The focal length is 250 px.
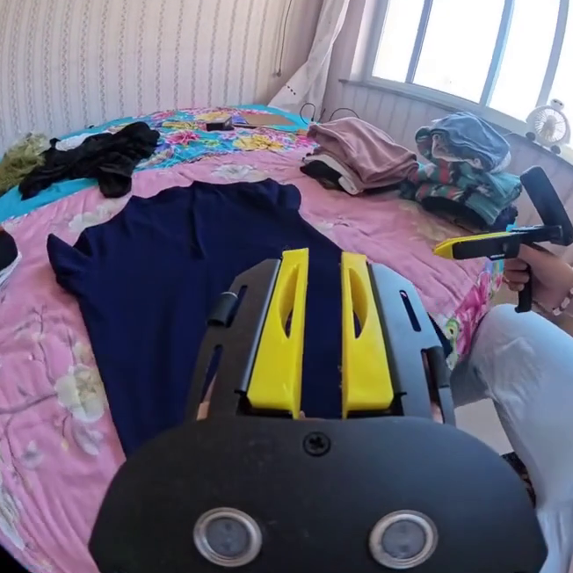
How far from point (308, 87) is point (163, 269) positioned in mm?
2181

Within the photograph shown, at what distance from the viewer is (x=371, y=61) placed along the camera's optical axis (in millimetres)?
1502

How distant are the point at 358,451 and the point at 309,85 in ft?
8.03

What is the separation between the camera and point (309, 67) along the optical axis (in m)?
1.60

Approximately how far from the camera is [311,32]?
148.7 cm

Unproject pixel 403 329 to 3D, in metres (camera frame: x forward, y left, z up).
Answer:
(0.079, -0.040, -0.016)

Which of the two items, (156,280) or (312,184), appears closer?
(156,280)

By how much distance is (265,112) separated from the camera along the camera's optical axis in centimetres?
154.7

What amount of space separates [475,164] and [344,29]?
206.0 centimetres

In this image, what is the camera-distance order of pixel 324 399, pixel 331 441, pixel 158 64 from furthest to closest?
pixel 158 64
pixel 324 399
pixel 331 441

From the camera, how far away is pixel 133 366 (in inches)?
11.72

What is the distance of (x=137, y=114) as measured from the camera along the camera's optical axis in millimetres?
1375

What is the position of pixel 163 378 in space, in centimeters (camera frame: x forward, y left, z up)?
(29.3, 16.0, -12.0)

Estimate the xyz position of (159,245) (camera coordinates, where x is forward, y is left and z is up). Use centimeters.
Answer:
(47.8, 26.5, 7.6)

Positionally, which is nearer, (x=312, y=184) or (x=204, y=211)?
(x=204, y=211)

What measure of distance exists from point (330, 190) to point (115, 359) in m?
0.69

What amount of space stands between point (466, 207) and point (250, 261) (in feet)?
1.99

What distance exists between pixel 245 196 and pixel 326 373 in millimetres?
481

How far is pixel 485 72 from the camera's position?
0.91 meters

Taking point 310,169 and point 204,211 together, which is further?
point 310,169

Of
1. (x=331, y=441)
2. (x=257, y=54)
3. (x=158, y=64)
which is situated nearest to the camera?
(x=331, y=441)

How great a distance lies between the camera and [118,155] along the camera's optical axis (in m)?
0.72

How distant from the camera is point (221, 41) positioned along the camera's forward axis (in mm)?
1273
